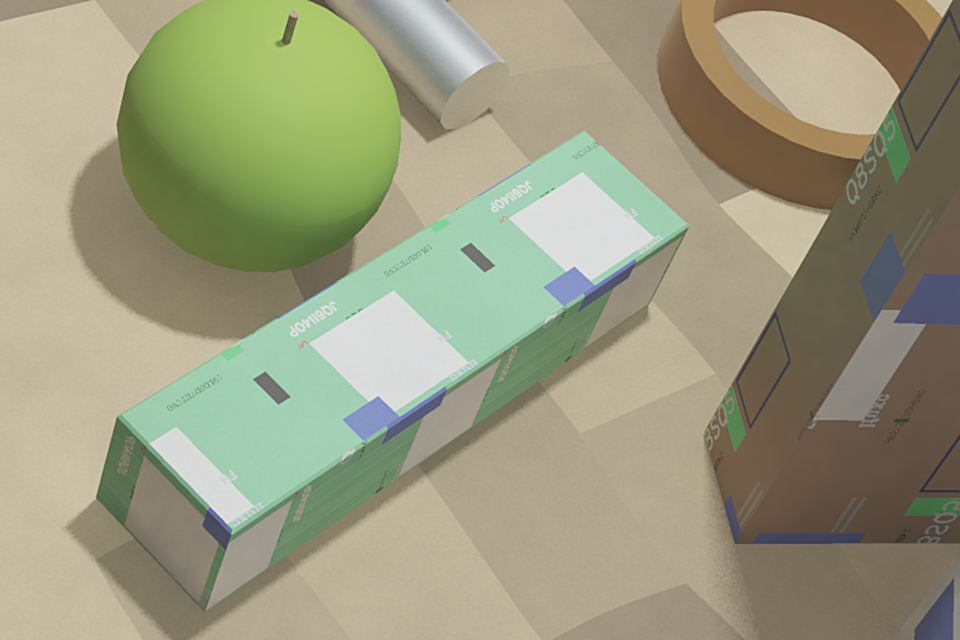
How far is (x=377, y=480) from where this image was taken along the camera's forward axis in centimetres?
64.0

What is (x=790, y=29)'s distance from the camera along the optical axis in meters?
0.810

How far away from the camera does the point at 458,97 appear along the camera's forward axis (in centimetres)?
72.5

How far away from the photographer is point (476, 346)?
25.20 inches

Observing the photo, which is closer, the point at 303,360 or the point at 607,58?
the point at 303,360

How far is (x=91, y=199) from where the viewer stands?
0.685 m

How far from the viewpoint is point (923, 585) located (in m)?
0.679

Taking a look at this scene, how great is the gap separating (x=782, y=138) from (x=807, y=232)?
0.032 meters

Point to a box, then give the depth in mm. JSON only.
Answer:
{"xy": [384, 368], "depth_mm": 627}

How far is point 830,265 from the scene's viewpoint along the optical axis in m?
0.618

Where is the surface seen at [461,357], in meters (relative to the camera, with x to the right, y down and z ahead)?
(-0.005, 0.010, 0.636)

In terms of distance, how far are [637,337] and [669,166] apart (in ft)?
0.235

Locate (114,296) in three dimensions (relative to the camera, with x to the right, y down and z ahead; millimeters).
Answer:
(-99, -6, 666)

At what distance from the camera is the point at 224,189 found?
0.635m

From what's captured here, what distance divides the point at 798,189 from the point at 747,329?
0.189 ft

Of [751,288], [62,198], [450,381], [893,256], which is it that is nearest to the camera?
[893,256]

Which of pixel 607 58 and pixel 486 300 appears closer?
pixel 486 300

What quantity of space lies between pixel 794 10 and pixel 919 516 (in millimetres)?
210
